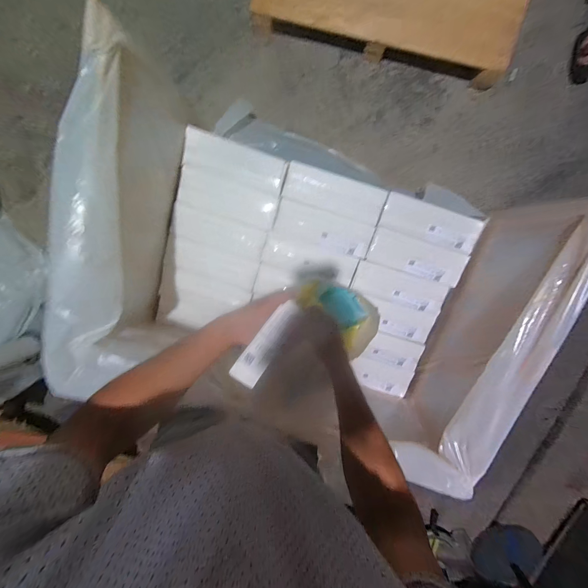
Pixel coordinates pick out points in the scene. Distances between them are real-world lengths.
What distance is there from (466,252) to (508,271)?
0.128m

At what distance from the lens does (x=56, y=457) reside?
23.3 centimetres

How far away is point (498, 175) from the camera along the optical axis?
135.0 cm

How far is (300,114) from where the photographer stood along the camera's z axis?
1194 millimetres

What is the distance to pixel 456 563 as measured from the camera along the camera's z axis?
156.1cm

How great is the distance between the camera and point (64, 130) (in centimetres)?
44.7

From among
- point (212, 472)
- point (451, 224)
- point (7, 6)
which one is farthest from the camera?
point (7, 6)

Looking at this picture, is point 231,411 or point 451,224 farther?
point 451,224

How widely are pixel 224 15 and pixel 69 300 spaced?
4.923 feet

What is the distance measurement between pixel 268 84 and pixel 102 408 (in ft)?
4.508

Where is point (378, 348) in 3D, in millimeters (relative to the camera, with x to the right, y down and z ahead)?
(301, 196, 899)

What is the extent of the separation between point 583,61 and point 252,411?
1.999 meters

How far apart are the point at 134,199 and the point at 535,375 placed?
0.980m

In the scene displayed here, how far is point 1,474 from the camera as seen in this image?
207 millimetres

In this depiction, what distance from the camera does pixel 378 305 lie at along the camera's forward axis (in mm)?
869

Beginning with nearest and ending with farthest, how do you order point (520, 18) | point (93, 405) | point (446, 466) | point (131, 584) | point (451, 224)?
point (131, 584) → point (93, 405) → point (446, 466) → point (451, 224) → point (520, 18)

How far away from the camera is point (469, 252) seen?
809 millimetres

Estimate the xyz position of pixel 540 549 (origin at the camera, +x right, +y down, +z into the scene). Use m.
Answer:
(1.578, 1.637, 1.609)

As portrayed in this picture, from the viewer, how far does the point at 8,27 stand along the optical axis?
1140 millimetres

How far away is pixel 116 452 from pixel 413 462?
659 mm

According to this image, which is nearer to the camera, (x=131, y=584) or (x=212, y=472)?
(x=131, y=584)

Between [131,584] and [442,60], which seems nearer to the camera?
[131,584]

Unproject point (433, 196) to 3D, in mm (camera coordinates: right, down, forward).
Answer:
(499, -347, 897)
